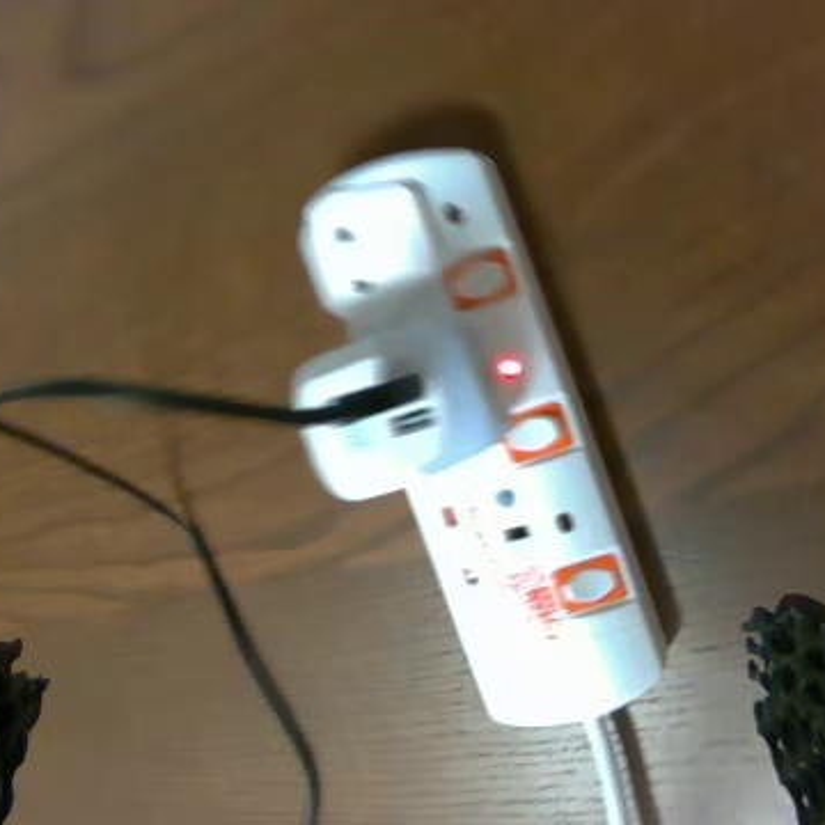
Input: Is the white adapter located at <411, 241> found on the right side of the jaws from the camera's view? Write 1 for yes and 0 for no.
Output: 1
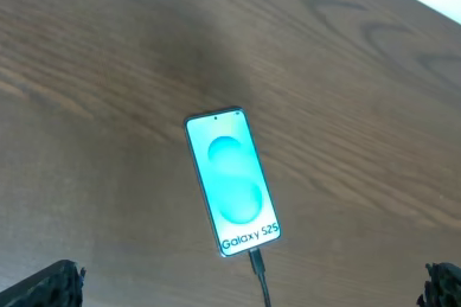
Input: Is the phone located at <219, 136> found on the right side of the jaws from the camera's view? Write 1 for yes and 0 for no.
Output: 0
